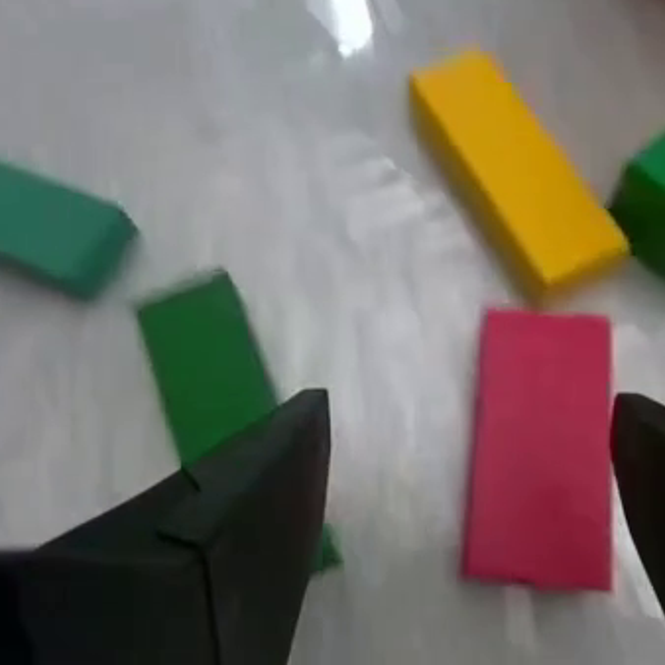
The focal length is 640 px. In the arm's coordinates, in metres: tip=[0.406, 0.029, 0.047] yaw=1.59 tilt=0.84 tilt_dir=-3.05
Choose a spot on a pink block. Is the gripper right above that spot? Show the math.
Pink block: at (540, 445)
Going straight down, the gripper lands at: (474, 466)
Gap right in the picture ≈ 0.015 m
Gap up in the picture ≈ 0.005 m
Picture right, in the arm's axes = (cos(yaw), sin(yaw)) = (cos(1.59), sin(1.59)) = (-0.019, 1.000)
Picture up, in the arm's axes = (-sin(yaw), cos(yaw)) = (-1.000, -0.019)
Move = gap right × picture right + gap up × picture up = 0.015 × (-0.019, 1.000) + 0.005 × (-1.000, -0.019) = (-0.005, 0.015) m
Goal = tip + move = (0.406, 0.029) + (-0.005, 0.015) = (0.401, 0.044) m
Distance to move = √((-0.005)² + 0.015²) = 0.016 m
Lined up (within 0.02 m)? 0.016 < 0.02, so yes
